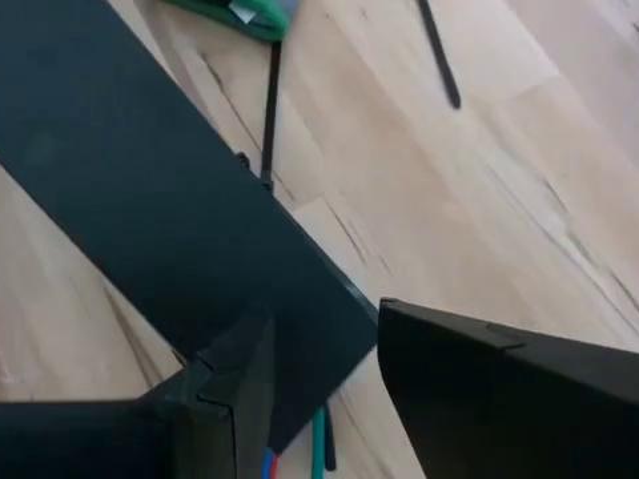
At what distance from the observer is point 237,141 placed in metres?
0.202

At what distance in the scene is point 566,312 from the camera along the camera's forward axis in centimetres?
20.0

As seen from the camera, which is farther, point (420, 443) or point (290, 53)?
point (290, 53)

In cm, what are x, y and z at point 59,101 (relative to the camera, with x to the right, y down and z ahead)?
(-6.8, -3.6, 10.7)

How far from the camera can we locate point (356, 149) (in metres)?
0.208

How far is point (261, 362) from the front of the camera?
0.264ft

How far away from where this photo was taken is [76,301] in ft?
0.573

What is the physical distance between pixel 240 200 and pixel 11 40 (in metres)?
0.071

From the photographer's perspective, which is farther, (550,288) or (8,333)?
(550,288)

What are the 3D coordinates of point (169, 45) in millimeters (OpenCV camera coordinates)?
(-76, -98, 211)

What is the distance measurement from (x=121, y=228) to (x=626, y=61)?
10.43 inches

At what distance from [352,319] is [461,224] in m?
0.105

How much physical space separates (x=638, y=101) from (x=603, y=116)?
0.022m

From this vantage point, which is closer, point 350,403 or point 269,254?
point 269,254

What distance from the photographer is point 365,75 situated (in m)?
0.220

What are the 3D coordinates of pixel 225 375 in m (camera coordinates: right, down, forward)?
(-0.015, 0.022, 0.067)

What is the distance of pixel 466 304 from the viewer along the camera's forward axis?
0.196m

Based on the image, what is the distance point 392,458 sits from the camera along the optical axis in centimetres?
17.5

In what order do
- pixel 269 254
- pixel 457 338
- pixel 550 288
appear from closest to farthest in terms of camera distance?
pixel 457 338 → pixel 269 254 → pixel 550 288

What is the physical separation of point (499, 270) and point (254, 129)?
0.131m

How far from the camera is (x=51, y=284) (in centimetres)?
17.5

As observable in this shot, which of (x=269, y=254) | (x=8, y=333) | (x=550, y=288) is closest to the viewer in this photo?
(x=269, y=254)

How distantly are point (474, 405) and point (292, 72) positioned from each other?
187mm
